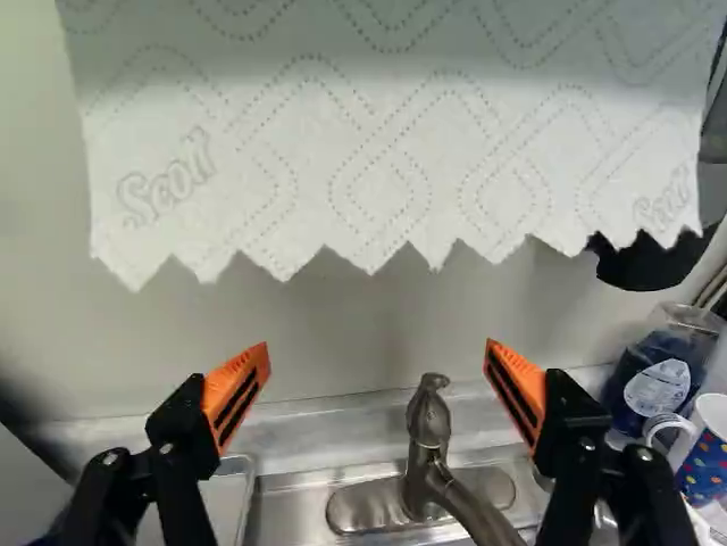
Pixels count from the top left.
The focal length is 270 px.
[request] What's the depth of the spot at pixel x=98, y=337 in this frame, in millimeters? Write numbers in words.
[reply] three hundred twenty-two millimetres
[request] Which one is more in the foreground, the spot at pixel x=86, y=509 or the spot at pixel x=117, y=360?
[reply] the spot at pixel x=86, y=509
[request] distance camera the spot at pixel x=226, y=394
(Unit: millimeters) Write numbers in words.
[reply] one hundred thirty millimetres
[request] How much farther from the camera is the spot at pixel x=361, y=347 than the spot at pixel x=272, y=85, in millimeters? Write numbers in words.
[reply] three hundred millimetres
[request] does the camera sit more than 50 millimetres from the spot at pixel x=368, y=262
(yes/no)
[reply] yes
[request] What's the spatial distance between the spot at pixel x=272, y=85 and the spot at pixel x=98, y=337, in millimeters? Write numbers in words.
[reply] four hundred ten millimetres
